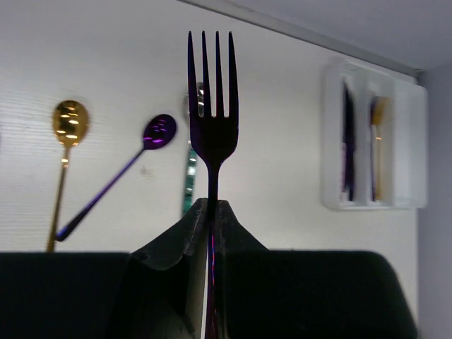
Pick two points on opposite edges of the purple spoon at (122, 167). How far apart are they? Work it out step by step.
Actual size ~ 20.4 cm
Edges: (56, 234), (173, 117)
Size in the image = sqrt((173 - 56)**2 + (234 - 117)**2) = 165 px
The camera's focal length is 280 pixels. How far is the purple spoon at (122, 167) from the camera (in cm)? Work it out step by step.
Depth = focal length * actual size / size in the image = 280 * 20.4 / 165 = 34.6 cm
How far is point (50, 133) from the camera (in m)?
0.329
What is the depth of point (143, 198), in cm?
37.3
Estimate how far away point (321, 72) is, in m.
0.517
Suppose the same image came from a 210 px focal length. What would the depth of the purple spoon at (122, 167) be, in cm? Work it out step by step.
Depth = focal length * actual size / size in the image = 210 * 20.4 / 165 = 26.0 cm
